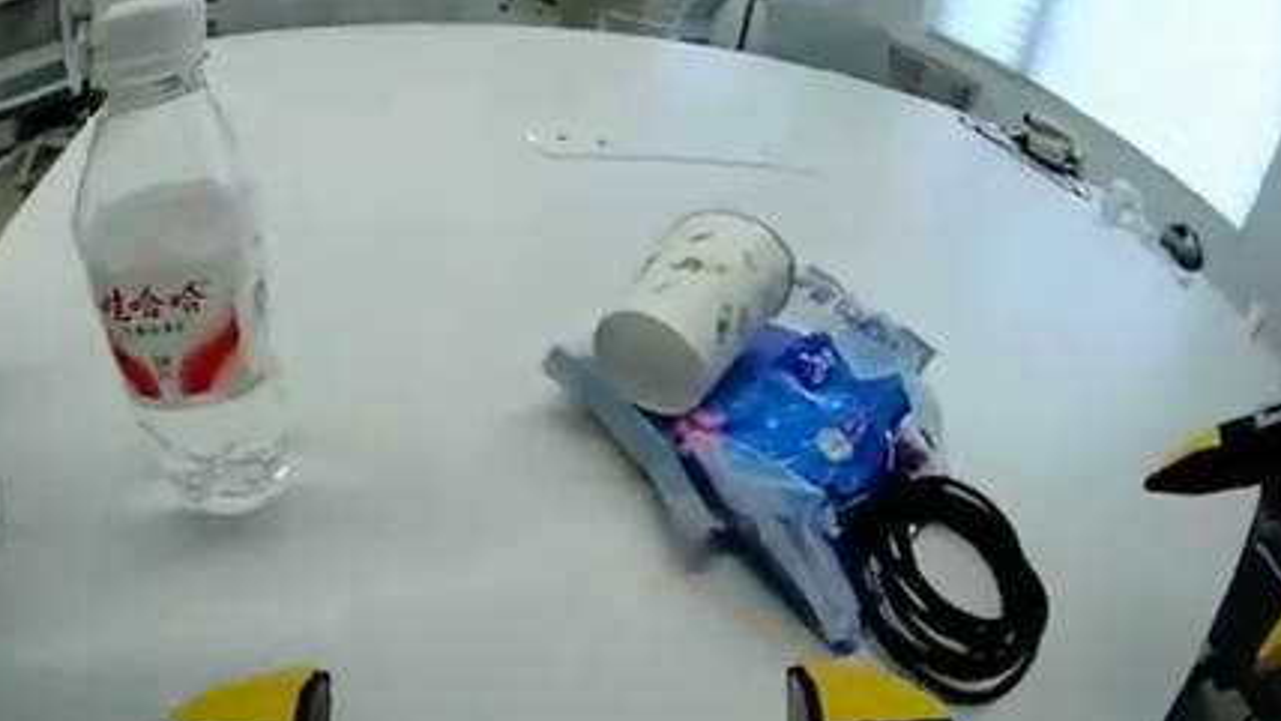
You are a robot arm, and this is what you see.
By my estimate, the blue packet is 269 mm from the camera.
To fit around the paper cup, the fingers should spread 51 mm.
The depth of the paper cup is 236 mm.
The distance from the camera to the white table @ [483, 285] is 338 mm.
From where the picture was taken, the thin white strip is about 533 mm away.
